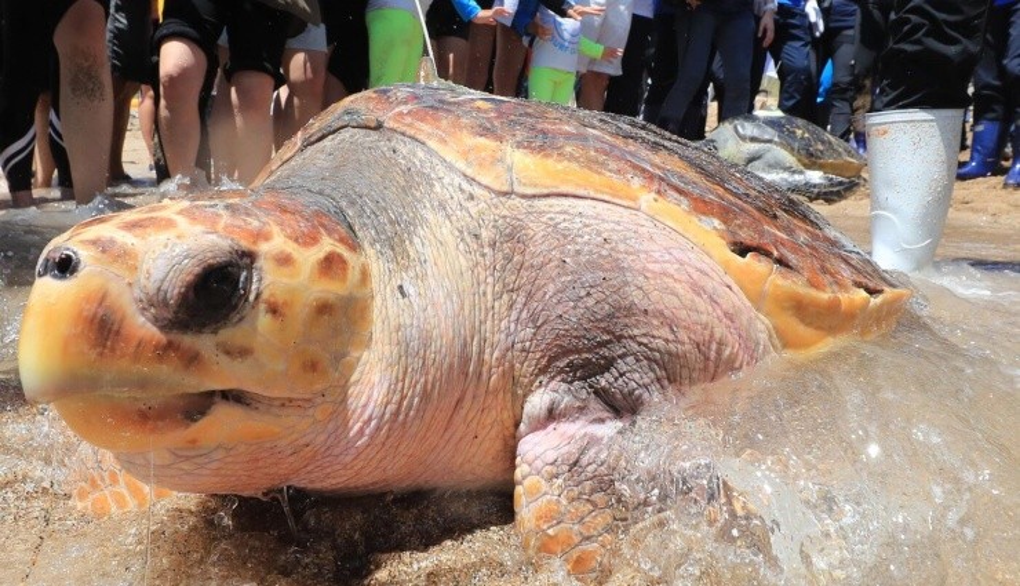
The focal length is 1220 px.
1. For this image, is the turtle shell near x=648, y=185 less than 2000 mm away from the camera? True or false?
true
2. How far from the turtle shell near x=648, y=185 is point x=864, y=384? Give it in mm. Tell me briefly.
Approximately 295 mm.
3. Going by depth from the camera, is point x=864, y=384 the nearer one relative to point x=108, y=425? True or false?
false
